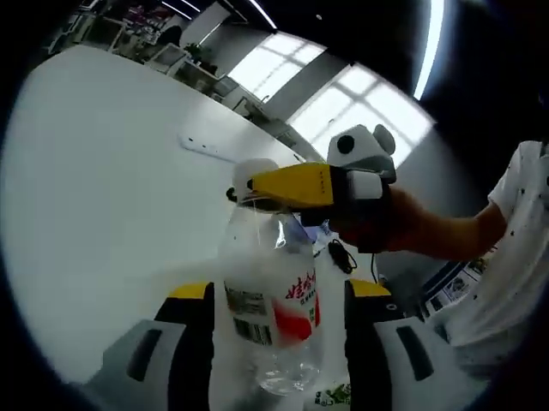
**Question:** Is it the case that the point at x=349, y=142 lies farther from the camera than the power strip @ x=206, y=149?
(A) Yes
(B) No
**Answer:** (B) No

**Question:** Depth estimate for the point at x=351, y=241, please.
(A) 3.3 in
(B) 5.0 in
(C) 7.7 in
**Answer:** (C) 7.7 in

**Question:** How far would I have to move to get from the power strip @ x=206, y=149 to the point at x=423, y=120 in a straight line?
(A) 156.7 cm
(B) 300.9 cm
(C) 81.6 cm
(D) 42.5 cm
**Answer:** (B) 300.9 cm

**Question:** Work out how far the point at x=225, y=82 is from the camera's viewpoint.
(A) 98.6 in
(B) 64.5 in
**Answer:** (A) 98.6 in

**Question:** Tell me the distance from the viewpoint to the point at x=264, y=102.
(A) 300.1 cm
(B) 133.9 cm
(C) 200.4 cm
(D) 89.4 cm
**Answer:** (A) 300.1 cm

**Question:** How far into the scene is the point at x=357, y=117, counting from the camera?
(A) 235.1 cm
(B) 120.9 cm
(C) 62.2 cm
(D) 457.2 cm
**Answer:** (A) 235.1 cm

